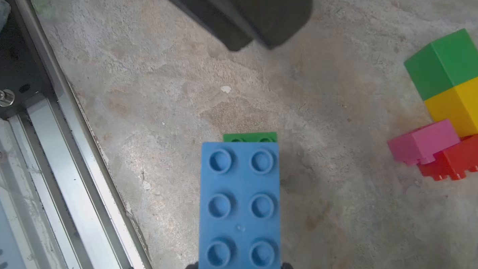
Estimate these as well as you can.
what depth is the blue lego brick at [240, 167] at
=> Around 3.7 in
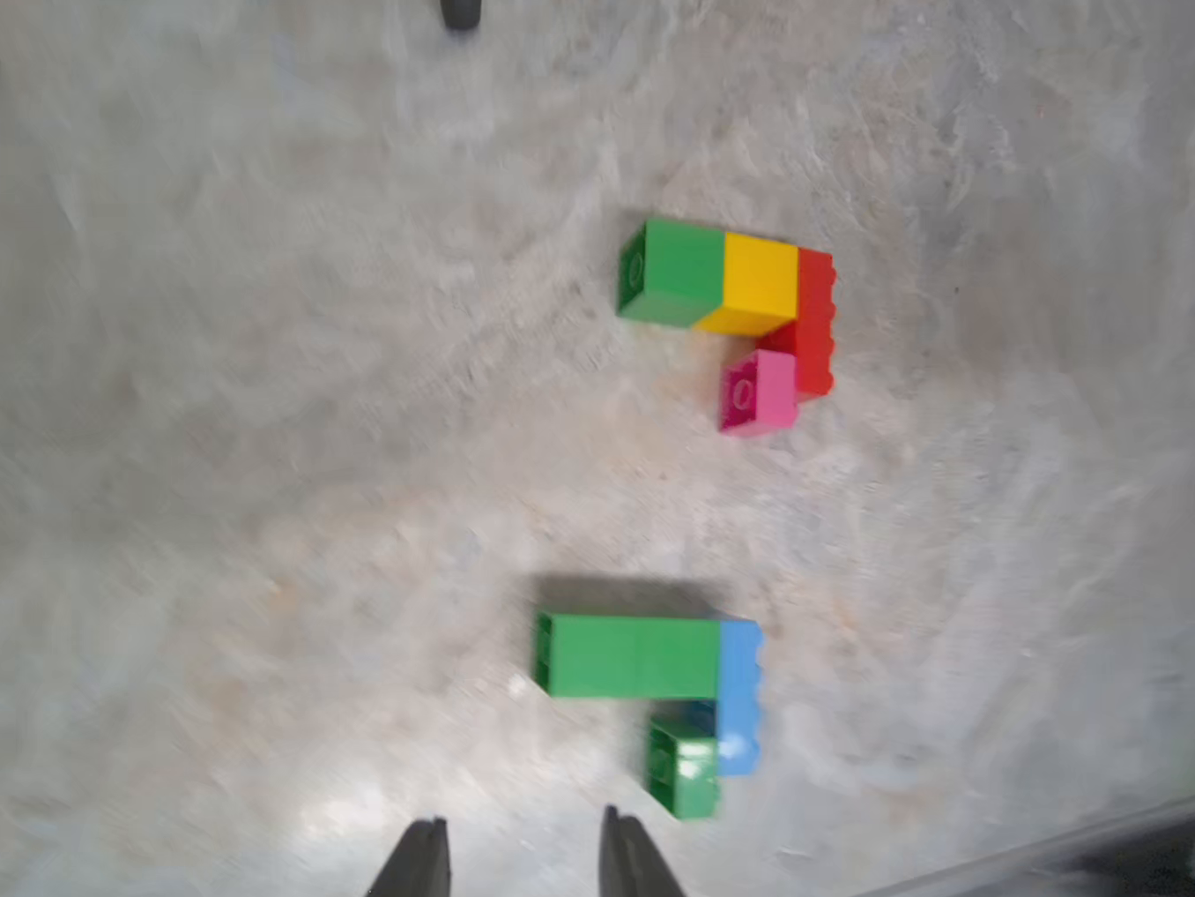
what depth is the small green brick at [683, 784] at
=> Around 10.1 in
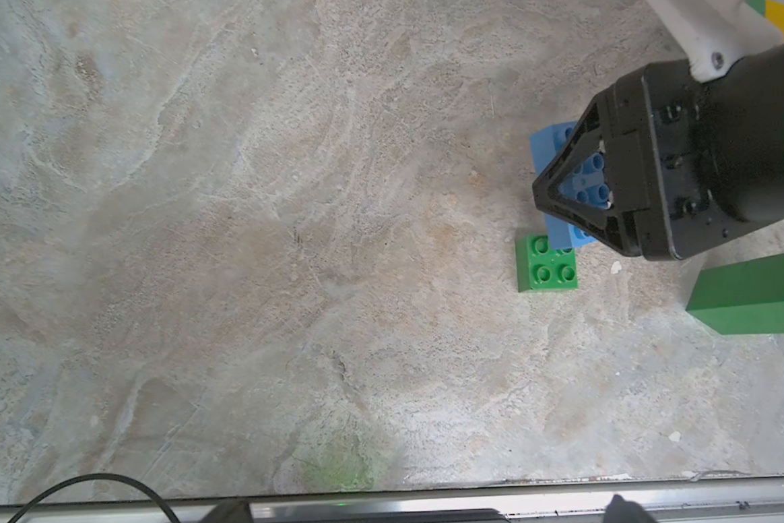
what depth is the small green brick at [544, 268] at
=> Around 10.7 in
